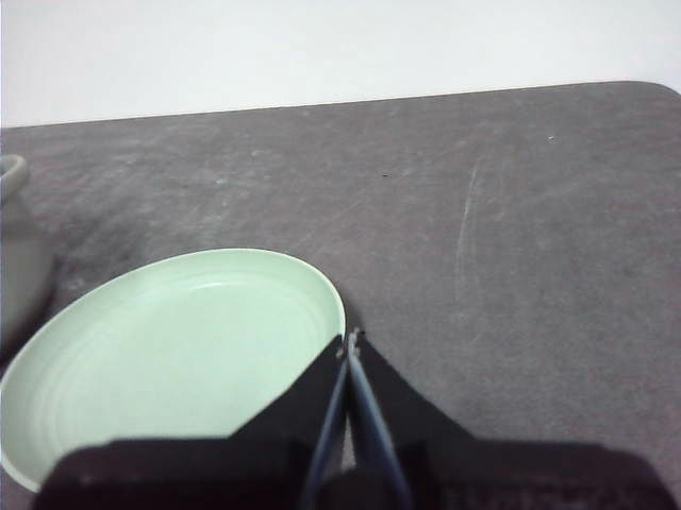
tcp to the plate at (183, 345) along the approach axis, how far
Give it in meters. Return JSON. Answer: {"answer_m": 0.158}
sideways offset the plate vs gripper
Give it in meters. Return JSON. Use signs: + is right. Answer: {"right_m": -0.108}
